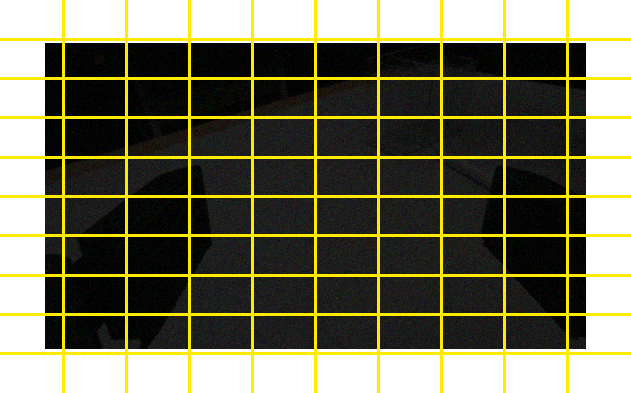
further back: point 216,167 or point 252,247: point 216,167
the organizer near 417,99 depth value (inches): 14
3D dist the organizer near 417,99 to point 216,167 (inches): 10
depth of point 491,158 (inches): 14
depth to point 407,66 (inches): 14
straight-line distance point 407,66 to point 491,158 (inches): 6
